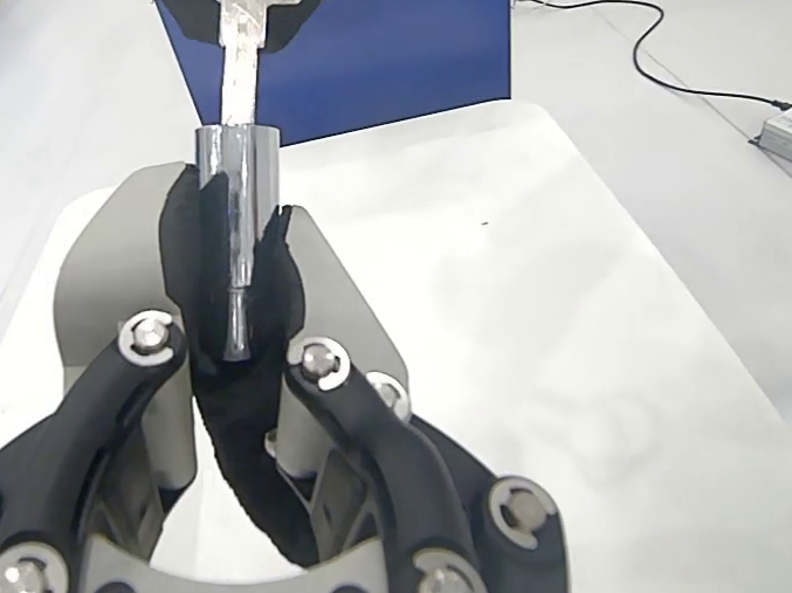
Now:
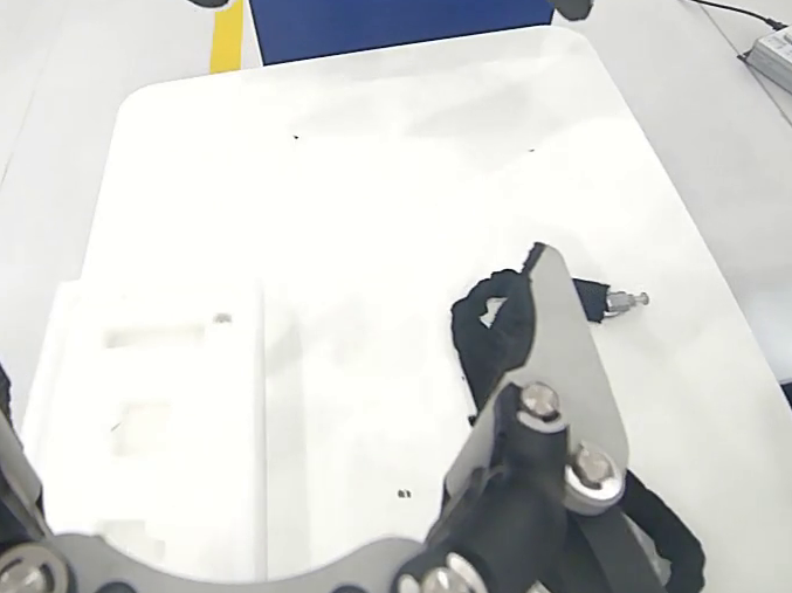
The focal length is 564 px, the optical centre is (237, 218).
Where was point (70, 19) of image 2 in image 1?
[78, 157]
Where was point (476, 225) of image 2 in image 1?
[421, 308]
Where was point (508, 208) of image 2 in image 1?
[458, 287]
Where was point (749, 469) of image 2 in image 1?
out of view
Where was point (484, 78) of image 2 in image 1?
[433, 155]
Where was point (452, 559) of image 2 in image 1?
on the gripper
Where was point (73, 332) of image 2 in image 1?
out of view
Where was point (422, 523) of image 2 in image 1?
out of view
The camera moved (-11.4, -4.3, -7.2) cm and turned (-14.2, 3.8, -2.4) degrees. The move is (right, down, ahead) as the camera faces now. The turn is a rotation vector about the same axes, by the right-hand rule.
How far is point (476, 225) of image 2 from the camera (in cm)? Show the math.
In image 1: (421, 308)
Lens distortion: small
Corrected for the turn = (421, 308) rotated by (14.2, -3.8, 2.4) degrees = (378, 174)
Disparity in x = 378 - 476 = -98 px
Pixels from centre = 378 - 237 = 141 px
Depth = (focal length · move right - pixels from centre · move ahead) / disparity = (564 · (-11.4) - 141 · (-7.2)) / (-98) = (-6429.6 - (-1015.2)) / (-98) = -5414.4 / (-98) = 55.2 cm
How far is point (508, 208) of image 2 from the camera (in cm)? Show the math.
In image 1: (458, 287)
Lens distortion: small
Corrected for the turn = (458, 287) rotated by (14.2, -3.8, 2.4) degrees = (415, 155)
Disparity in x = 415 - 508 = -93 px
Pixels from centre = 415 - 237 = 178 px
Depth = (focal length · move right - pixels from centre · move ahead) / disparity = (564 · (-11.4) - 178 · (-7.2)) / (-93) = (-6429.6 - (-1281.6)) / (-93) = -5148 / (-93) = 55.4 cm
